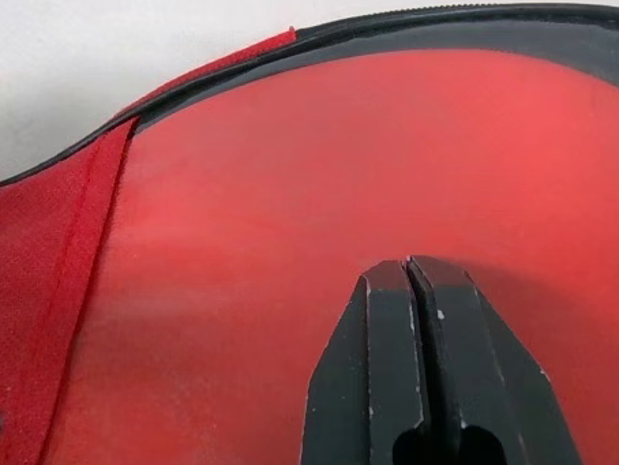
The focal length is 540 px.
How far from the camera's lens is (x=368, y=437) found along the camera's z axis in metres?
0.06

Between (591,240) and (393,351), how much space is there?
5.7 cm

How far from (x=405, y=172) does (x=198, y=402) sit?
6.6 cm

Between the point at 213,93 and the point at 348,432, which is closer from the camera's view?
the point at 348,432

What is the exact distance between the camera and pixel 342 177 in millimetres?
126

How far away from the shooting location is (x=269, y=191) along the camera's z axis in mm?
130

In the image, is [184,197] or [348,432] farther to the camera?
[184,197]

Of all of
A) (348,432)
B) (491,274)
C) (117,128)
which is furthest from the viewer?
(117,128)

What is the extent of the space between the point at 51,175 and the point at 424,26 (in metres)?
0.11

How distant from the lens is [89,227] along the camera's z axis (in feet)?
0.44

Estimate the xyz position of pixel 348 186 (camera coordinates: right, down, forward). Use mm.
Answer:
(9, -11, 124)

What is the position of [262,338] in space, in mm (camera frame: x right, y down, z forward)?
(-9, 22, 110)

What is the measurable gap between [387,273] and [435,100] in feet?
0.18

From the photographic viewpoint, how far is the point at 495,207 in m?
0.11

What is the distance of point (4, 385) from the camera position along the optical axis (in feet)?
0.39

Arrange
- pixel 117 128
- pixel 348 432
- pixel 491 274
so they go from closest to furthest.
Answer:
pixel 348 432
pixel 491 274
pixel 117 128

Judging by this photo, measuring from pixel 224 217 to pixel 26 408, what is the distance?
0.190 feet

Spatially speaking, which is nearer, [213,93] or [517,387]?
[517,387]

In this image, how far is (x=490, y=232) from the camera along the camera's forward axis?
10.8cm

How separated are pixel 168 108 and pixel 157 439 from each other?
8.9cm

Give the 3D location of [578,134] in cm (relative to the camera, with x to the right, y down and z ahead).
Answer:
(5.8, -2.1, 11.1)

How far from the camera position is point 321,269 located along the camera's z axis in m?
0.11

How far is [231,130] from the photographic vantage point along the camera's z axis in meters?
0.14
